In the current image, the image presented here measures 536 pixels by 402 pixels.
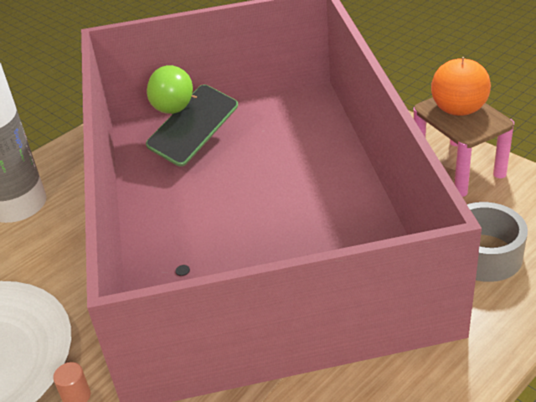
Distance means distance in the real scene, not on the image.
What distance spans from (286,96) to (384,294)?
57.6 cm

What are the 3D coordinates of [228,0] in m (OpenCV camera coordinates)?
(-0.164, -0.827, 3.221)

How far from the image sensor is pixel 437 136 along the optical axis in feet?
3.955

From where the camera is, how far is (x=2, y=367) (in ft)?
3.023

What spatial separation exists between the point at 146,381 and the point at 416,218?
386 mm

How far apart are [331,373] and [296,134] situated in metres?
0.465

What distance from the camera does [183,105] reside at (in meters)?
1.179

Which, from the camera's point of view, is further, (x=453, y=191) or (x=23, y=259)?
(x=23, y=259)

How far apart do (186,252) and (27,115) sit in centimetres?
181.1

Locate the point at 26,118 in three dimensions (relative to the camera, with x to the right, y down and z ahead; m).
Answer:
(-0.822, -0.281, 2.655)

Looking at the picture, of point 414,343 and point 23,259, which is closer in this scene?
point 414,343

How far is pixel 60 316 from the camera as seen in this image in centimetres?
95.2

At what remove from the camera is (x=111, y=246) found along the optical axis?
95.7 cm

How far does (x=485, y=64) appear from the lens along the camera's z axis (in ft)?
8.747

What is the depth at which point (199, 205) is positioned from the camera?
1.121 m

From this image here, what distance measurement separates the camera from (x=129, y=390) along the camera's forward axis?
84.2 centimetres

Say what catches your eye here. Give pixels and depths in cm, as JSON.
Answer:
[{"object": "cylinder", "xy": [71, 383], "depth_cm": 84.7}]

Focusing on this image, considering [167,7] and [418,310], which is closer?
[418,310]
